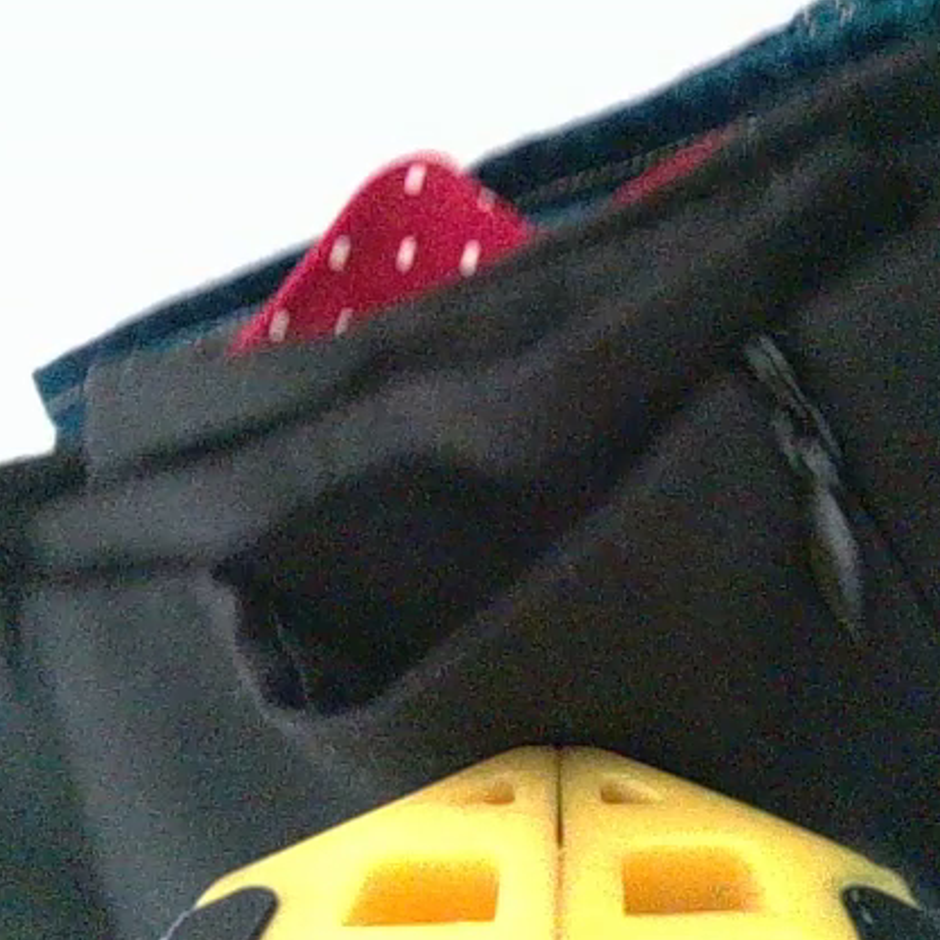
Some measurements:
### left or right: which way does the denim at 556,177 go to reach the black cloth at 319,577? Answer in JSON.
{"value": "left"}

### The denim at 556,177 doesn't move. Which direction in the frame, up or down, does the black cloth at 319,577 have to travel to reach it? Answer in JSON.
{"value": "up"}

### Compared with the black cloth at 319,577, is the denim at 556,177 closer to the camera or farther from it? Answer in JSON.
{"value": "farther"}

